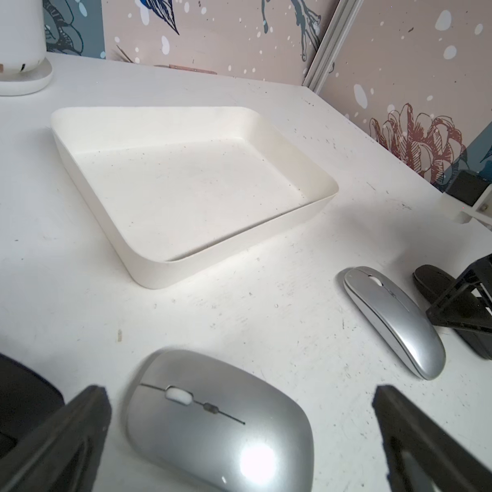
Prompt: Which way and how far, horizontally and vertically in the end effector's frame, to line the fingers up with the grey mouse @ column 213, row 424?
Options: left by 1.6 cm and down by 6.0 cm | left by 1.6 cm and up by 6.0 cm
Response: left by 1.6 cm and down by 6.0 cm

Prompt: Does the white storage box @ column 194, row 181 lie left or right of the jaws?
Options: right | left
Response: left

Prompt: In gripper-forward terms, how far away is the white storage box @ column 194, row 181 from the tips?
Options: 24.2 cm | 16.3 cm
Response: 24.2 cm

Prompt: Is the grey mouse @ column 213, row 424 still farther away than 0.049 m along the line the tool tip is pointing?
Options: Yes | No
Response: No

